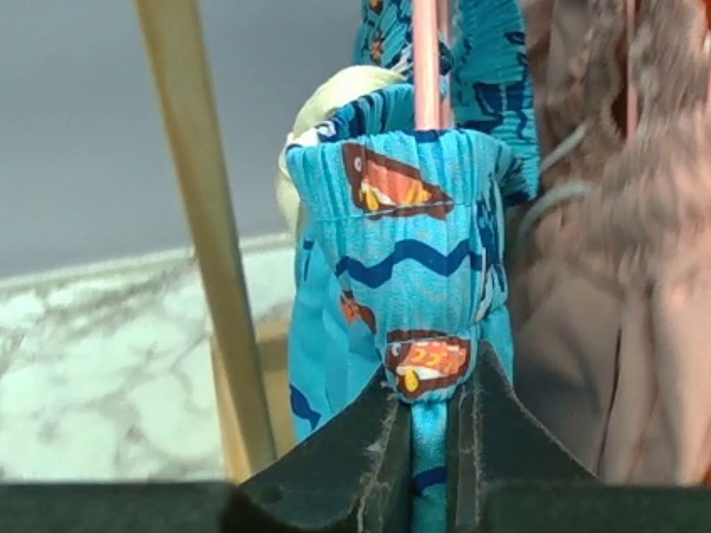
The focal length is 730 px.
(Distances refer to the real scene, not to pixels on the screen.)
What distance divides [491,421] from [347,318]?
1.69 inches

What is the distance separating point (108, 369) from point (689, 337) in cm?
52.1

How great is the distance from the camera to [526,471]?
3.14 inches

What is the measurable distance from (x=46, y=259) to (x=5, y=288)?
3.8 centimetres

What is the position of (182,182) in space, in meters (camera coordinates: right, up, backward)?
(-0.058, 0.029, -0.266)

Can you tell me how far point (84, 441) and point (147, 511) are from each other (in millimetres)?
580

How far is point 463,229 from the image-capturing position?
11.1cm

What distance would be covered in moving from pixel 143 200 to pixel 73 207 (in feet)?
0.173

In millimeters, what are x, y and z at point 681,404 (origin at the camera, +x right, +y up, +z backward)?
(81, -35, -171)

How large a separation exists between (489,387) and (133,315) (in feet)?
1.873

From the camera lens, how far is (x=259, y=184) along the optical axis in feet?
2.130

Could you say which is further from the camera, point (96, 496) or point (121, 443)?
point (121, 443)

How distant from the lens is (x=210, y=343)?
2.022 feet

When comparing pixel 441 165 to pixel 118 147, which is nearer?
pixel 441 165

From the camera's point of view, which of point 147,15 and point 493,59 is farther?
point 147,15

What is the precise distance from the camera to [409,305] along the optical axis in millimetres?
111

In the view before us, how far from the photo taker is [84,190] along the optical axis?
617 mm

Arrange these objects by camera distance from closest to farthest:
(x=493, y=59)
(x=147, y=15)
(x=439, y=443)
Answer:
(x=439, y=443) < (x=493, y=59) < (x=147, y=15)

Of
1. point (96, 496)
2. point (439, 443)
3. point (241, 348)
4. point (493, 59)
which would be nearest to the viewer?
point (96, 496)

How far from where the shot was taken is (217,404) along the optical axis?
57.2 cm

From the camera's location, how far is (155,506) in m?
0.035

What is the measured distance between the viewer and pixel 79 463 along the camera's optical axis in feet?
1.839

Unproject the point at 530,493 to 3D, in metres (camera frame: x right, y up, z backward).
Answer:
(0.008, -0.011, -0.033)
